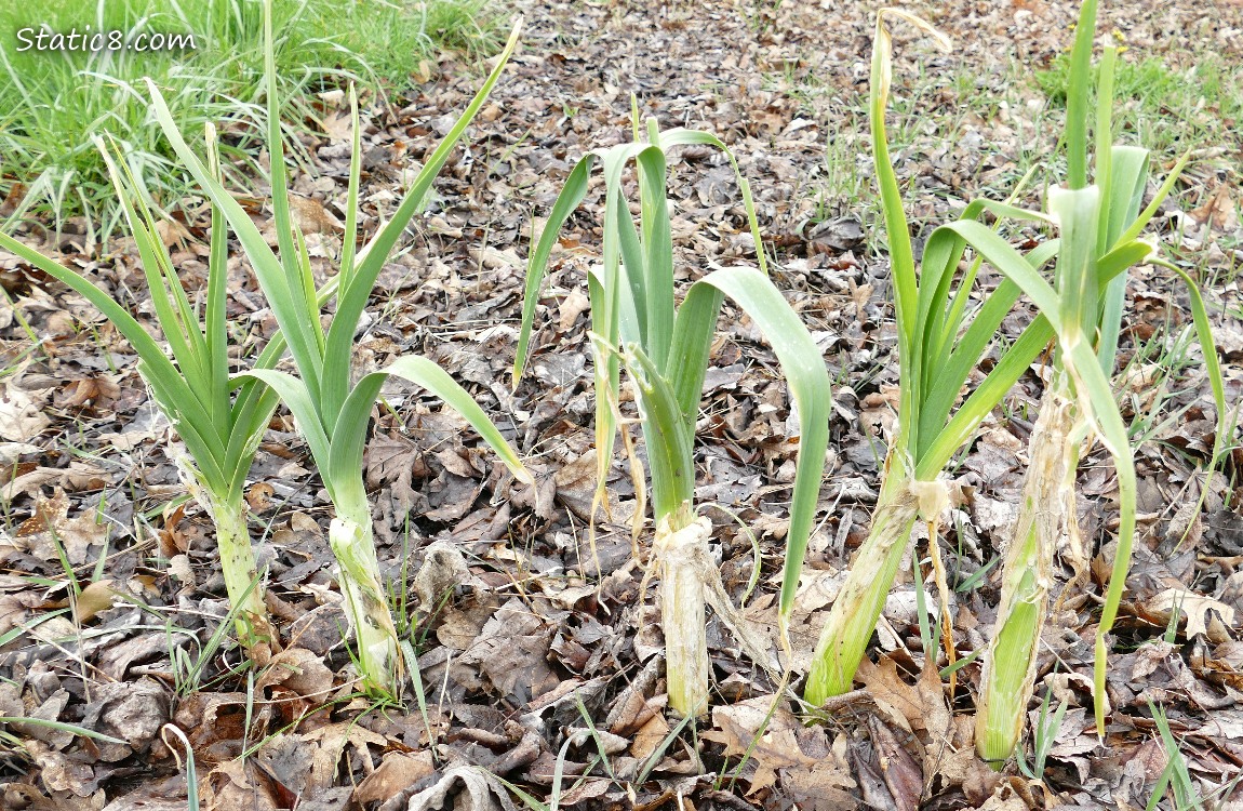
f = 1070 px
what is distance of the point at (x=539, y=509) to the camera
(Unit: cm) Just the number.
96.3
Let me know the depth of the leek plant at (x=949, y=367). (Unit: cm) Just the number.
61.0
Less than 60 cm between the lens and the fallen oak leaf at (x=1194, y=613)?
No
